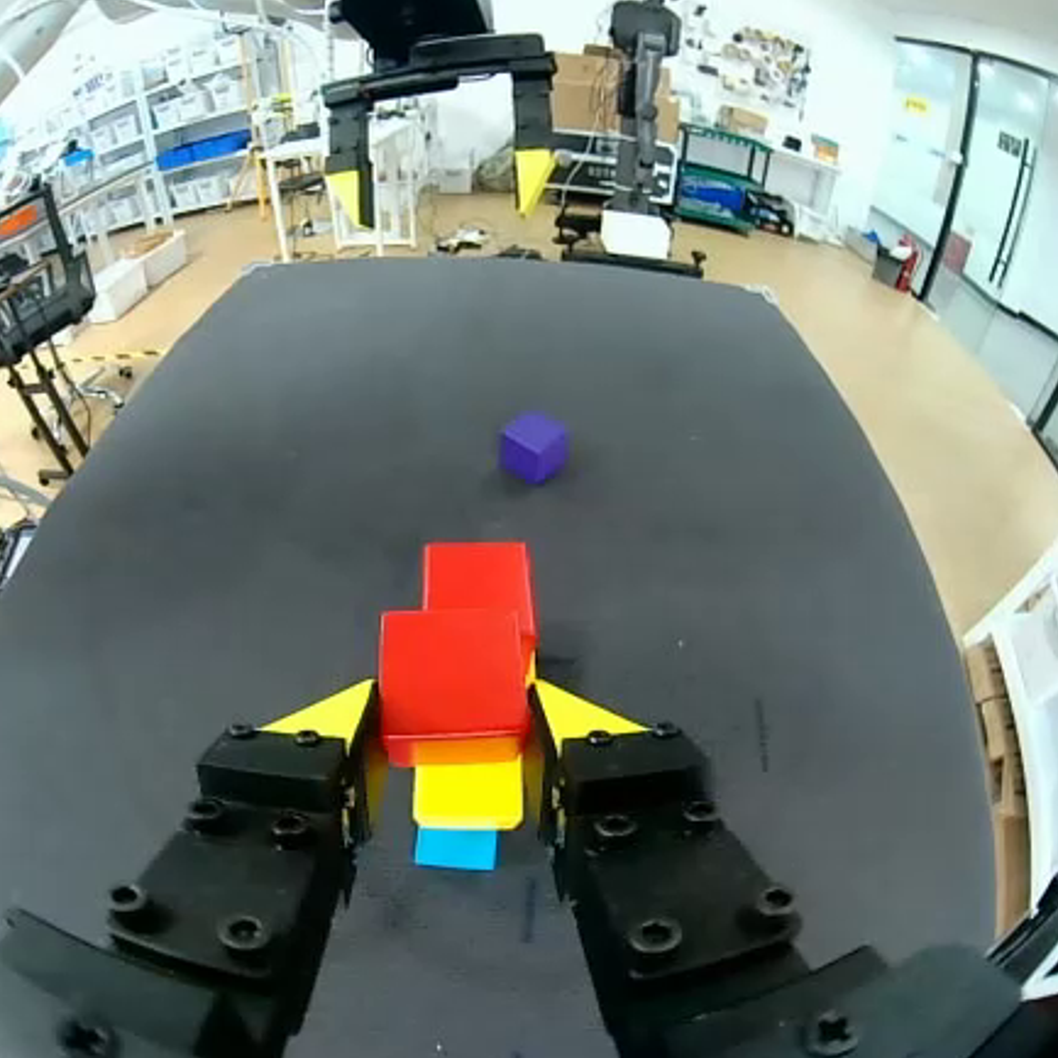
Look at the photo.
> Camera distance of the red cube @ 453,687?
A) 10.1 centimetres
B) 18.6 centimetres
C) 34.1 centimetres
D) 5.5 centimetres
A
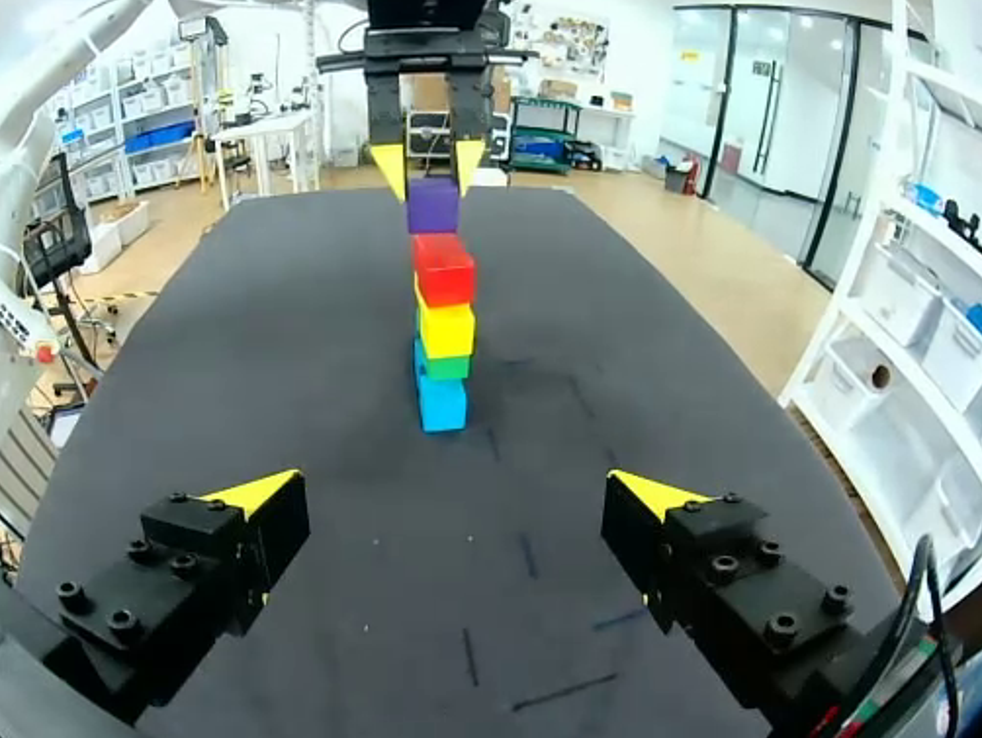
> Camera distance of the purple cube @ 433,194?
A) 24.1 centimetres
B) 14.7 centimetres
A
